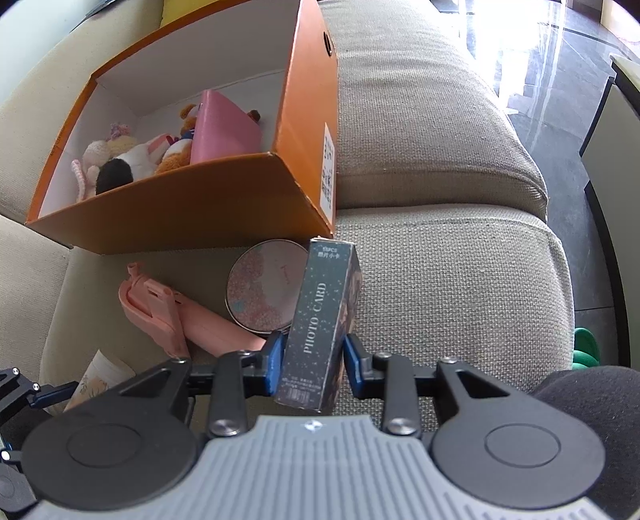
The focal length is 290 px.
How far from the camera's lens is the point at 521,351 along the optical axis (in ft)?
0.532

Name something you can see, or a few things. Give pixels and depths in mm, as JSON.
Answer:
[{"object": "dark photo card box", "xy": [322, 320], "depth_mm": 123}, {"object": "pink case", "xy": [222, 134], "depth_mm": 203}, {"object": "round pink compact", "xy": [266, 286], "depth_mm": 222}, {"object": "orange box", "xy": [224, 204], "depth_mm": 165}]

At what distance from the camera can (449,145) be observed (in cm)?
22.6

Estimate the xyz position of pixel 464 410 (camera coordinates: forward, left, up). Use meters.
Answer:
(0.062, -0.037, -0.034)

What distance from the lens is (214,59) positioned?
0.864 feet

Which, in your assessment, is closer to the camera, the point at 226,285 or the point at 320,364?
the point at 320,364

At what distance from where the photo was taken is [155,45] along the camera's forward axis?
224 millimetres

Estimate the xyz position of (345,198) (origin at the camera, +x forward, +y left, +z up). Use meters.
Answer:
(0.249, -0.027, 0.062)

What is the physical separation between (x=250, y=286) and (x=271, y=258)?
2.7 cm

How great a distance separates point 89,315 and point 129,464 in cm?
33.7

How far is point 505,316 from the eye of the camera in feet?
0.568

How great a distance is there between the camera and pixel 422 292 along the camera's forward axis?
0.636 ft

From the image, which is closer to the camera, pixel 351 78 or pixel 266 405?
pixel 266 405

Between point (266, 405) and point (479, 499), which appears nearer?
point (479, 499)

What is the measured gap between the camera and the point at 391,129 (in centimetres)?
23.9

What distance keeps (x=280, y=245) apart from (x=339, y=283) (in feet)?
0.355

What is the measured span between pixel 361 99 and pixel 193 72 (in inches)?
7.88

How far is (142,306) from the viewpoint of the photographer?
0.211 metres
